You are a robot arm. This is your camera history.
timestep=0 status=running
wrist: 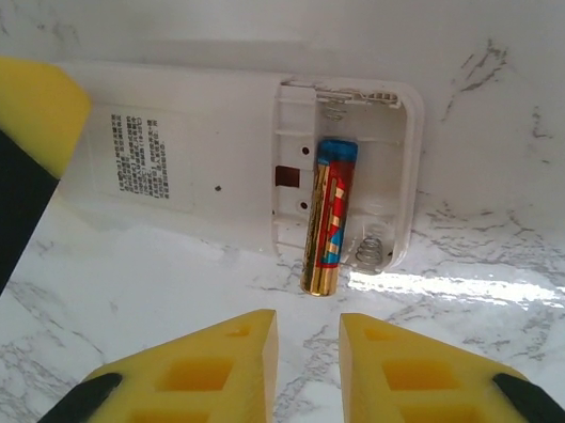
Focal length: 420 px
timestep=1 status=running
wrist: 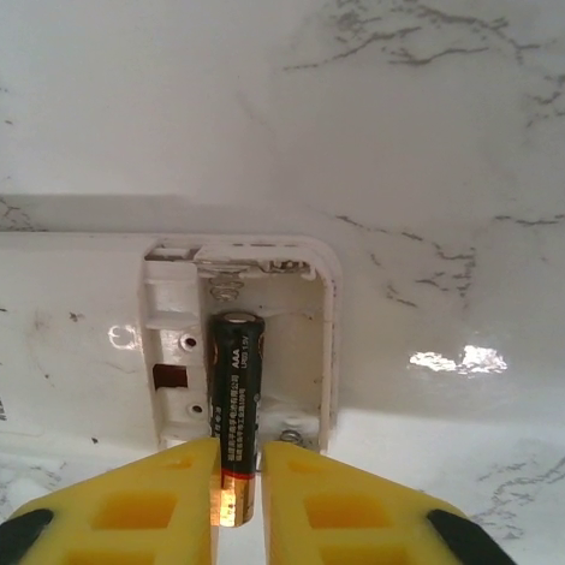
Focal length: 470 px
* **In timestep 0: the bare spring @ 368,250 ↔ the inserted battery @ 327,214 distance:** 0.8 in
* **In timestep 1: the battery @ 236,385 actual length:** 1.8 in
